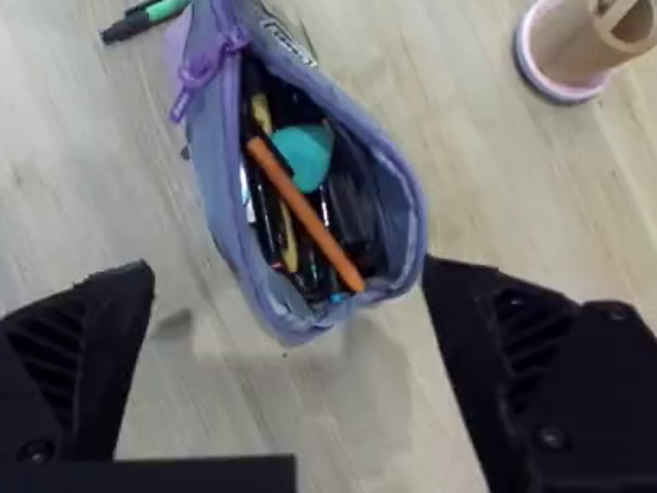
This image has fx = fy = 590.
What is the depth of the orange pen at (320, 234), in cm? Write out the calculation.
True size: about 11.1 cm
Endpoints: (251, 139), (360, 289)
Size in the image = sqrt((360 - 251)^2 + (289 - 139)^2) = 185 px
Distance = focal length * true size / size in the image = 590 * 11.1 / 185 = 35.4 cm
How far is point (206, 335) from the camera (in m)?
0.38
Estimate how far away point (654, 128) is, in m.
0.45
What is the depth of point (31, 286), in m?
0.36
